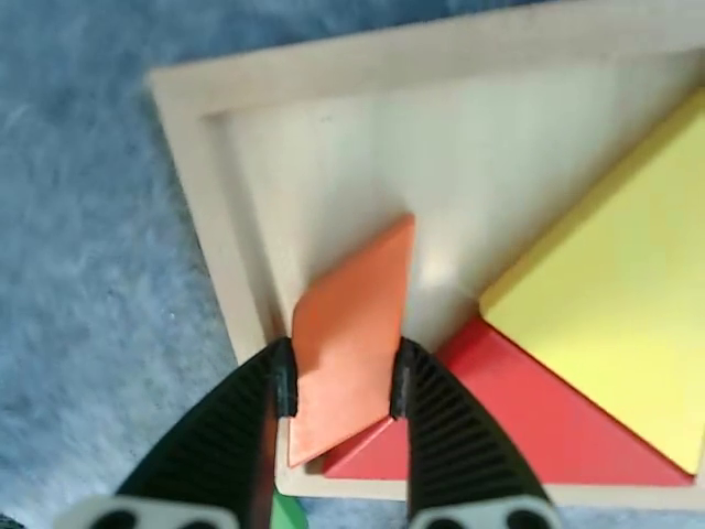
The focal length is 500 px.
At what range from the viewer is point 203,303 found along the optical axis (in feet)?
0.427

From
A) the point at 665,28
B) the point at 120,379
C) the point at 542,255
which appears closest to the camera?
the point at 665,28

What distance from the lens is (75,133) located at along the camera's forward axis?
4.46 inches

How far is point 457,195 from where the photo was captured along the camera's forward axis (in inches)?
4.13

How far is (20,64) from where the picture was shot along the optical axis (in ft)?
0.352

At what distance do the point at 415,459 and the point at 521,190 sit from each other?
57mm

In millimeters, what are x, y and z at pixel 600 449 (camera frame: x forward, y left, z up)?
(120, -57, -44)

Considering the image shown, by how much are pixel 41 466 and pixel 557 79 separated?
197mm

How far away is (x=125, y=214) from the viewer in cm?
12.1

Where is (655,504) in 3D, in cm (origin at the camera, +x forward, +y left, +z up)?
(12.7, -7.5, -6.1)

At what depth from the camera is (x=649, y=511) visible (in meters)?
0.141

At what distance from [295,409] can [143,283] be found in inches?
2.11

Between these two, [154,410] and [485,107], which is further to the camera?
[154,410]

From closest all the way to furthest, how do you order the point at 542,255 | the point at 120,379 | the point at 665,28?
the point at 665,28 → the point at 542,255 → the point at 120,379

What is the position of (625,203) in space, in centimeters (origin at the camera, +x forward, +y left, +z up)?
(9.3, -4.9, 1.2)

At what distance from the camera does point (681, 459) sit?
11.8 centimetres

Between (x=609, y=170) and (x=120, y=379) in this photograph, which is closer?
(x=609, y=170)

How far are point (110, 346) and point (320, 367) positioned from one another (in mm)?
67

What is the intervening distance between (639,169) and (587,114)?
0.046ft

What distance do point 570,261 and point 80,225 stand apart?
0.376ft

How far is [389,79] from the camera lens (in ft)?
0.300

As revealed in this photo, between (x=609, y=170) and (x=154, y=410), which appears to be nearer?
(x=609, y=170)

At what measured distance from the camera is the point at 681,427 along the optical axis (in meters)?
0.114
